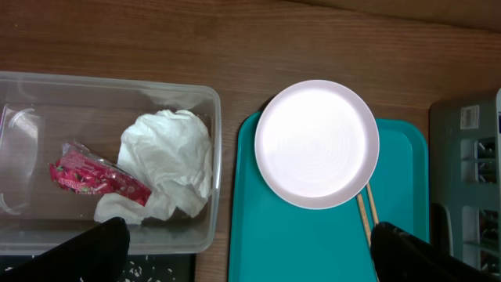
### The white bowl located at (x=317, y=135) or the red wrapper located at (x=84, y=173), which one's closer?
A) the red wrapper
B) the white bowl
A) the red wrapper

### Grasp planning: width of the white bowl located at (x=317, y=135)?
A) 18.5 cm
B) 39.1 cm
A) 18.5 cm

